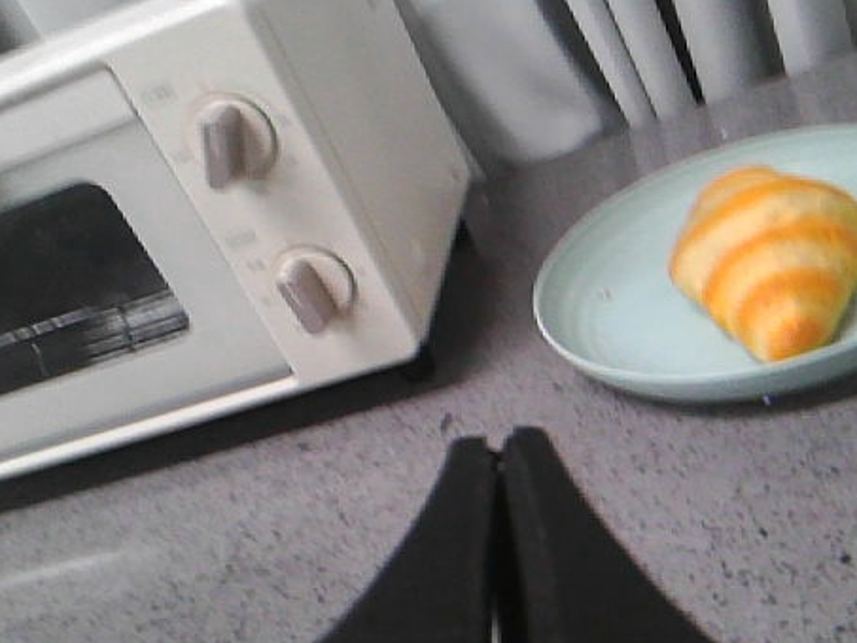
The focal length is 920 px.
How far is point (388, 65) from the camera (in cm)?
49.6
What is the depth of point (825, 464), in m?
0.307
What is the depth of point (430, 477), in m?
0.386
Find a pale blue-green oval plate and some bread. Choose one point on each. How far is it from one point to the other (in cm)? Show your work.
Pale blue-green oval plate: pixel (613, 312), depth ≈ 43.7 cm
Bread: pixel (772, 252), depth ≈ 35.9 cm
Offset across the image ≈ 6.0 cm
Depth offset = 43.7 − 35.9 = 7.8 cm
Straight-line distance = √(offset across the image² + depth offset²) = √(6.0² + 7.8²) = 9.8 cm
